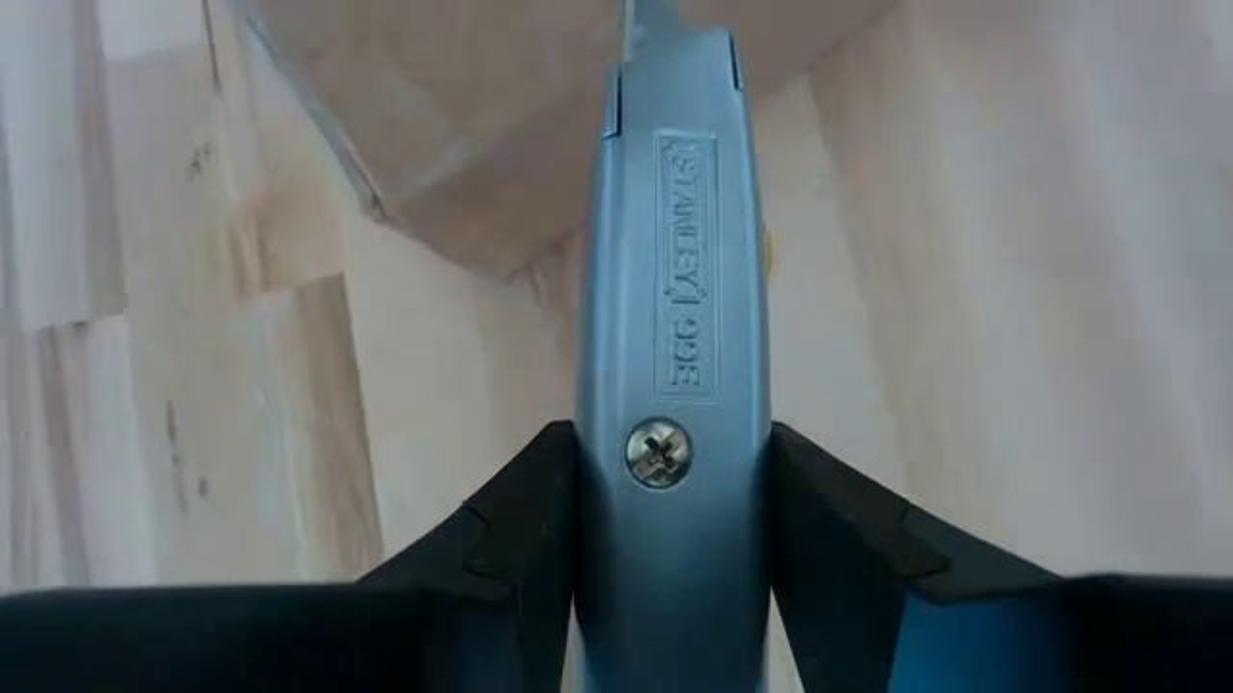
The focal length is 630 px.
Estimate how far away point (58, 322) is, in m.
0.239
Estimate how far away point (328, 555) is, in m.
0.219
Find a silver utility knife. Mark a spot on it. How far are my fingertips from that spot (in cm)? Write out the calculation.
Where the fingertips would meet: at (669, 453), depth: about 10.9 cm
Silver utility knife: at (675, 401), depth: about 8.8 cm
Ahead = object depth - fingertip depth = 8.8 - 10.9 = -2.1 cm
Right of the fingertips: about -0.1 cm
Down from the fingertips: about -1.1 cm
Total distance = sqrt(ahead^2 + right^2 + down^2) = sqrt((-2.1)^2 + (-0.1)^2 + (-1.1)^2) = 2.4 cm
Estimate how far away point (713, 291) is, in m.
0.093
